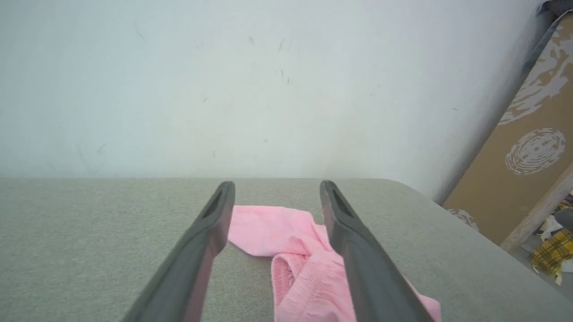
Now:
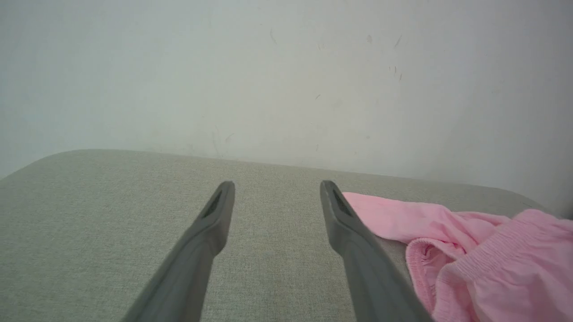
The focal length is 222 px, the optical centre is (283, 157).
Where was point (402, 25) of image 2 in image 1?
[286, 30]
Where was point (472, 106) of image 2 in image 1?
[356, 108]
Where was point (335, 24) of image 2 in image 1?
[216, 23]
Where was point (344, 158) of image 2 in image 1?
[245, 162]
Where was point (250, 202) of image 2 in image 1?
[98, 234]
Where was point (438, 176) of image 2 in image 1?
[335, 173]
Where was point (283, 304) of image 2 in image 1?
out of view
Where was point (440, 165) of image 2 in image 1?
[336, 162]
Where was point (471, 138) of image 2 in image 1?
[359, 137]
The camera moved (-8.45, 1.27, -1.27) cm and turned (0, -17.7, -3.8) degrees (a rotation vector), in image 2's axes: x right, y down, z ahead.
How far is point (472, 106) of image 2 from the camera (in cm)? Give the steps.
Same point in image 1: (356, 108)
Lens distortion: too large to triangulate
Depth ≈ 54.3 cm
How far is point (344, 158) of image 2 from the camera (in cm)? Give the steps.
Same point in image 1: (245, 162)
Lens distortion: small
With the camera's turn undone = (245, 162) rotated by (0, 17.7, 3.8) degrees = (314, 162)
Parallax in x = 314 - 344 = -30 px
Pixels from centre = 314 - 283 = 31 px
Depth = (focal length * move right - pixels from centre * move ahead) / parallax = (222 * (-8.45) - 31 * (-1.27)) / (-30) = (-1875.9 - (-39.37)) / (-30) = -1836.53 / (-30) = 61.2 cm
